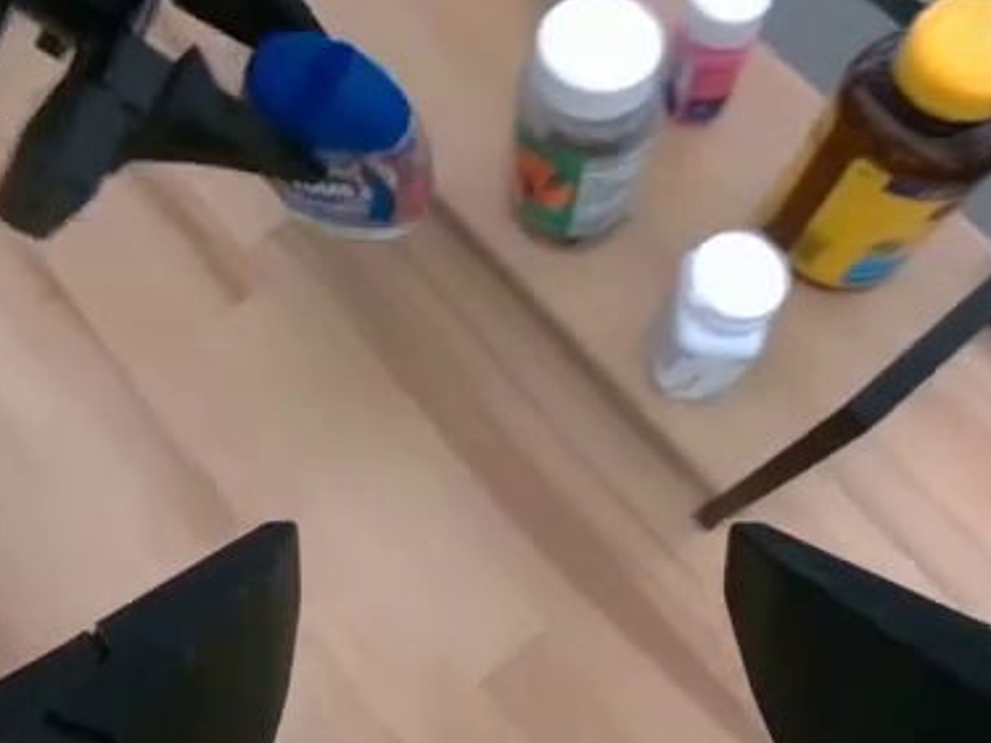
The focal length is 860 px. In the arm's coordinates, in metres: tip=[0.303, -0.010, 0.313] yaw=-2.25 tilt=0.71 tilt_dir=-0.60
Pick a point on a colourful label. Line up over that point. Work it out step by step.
Colourful label: pixel (580, 183)
Where the gripper would land: (507, 677)
Error right in the image ≈ 0.035 m
Error up in the image ≈ 0.206 m
Image right, in the arm's axes = (cos(yaw), sin(yaw)) = (cos(-2.25), sin(-2.25)) = (-0.628, -0.778)
Image up, in the arm's axes = (-sin(yaw), cos(yaw)) = (0.778, -0.628)
Move = error right × image right + error up × image up = 0.035 × (-0.628, -0.778) + 0.206 × (0.778, -0.628) = (0.138, -0.157) m
Goal = tip + move = (0.303, -0.010) + (0.138, -0.157) = (0.441, -0.167) m
Distance to move = √(0.138² + (-0.157)²) = 0.209 m
Lined up already (within 0.02 m)? 0.209 ≥ 0.02, so no
